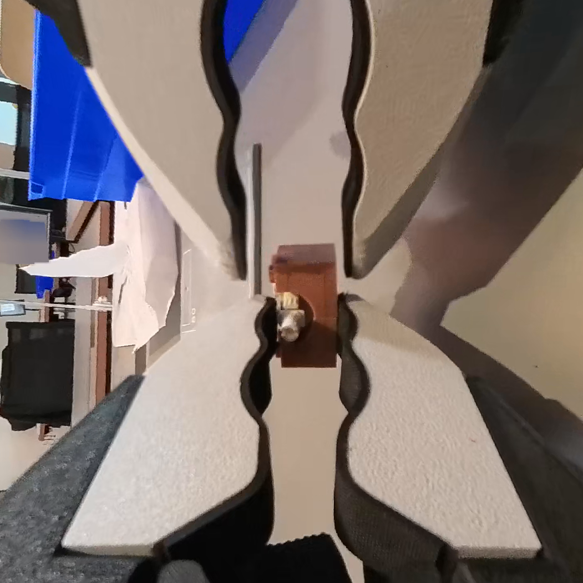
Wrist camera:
what depth is pixel (207, 229) at
Answer in cm. No need to be exact. Don't use digits. eleven centimetres
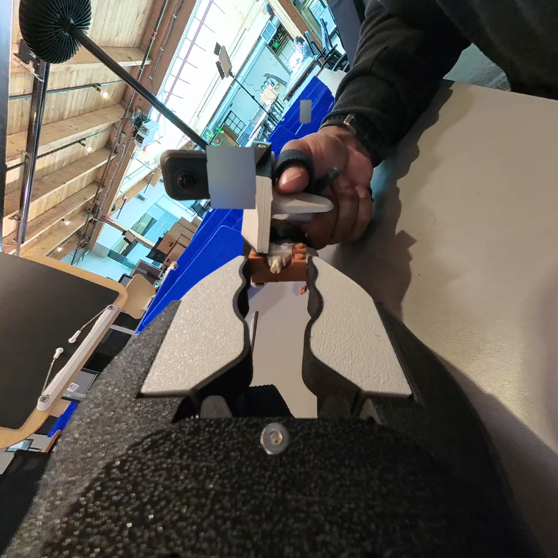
what depth is the grey table at (483, 211) at
Answer in cm. No need to be exact. Don't use digits. sixteen centimetres
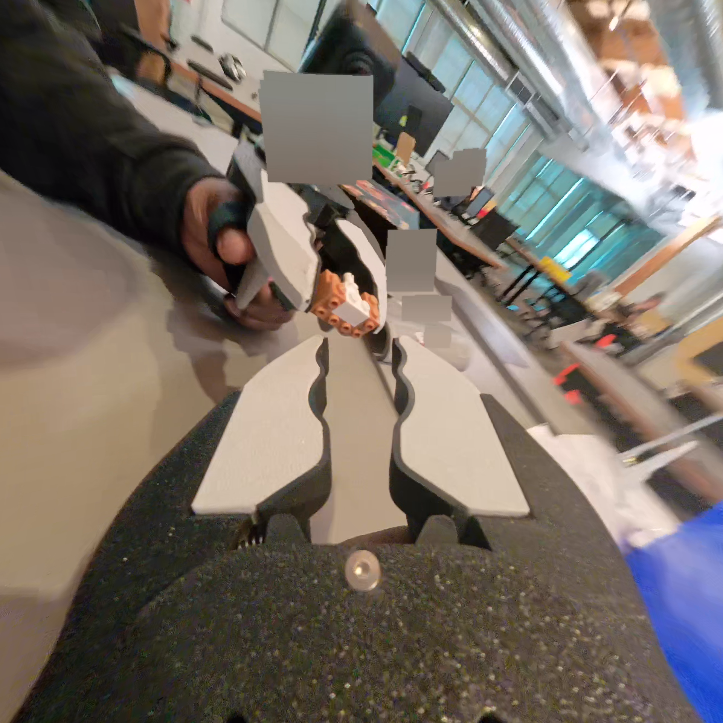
what depth is the brick at (328, 291) at
Answer in cm. No need to be exact. Don't use digits. thirteen centimetres
